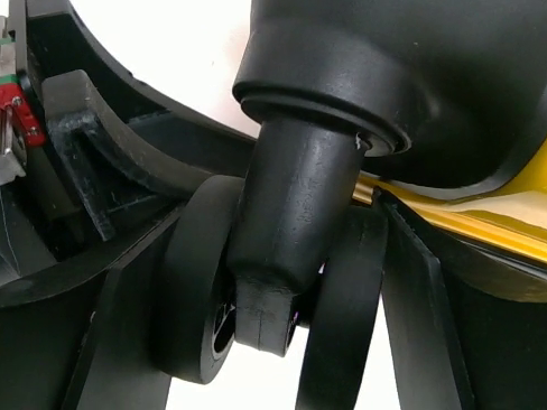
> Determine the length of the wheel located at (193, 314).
I'd say 46 mm.
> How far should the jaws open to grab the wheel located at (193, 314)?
I'd estimate 17 mm.
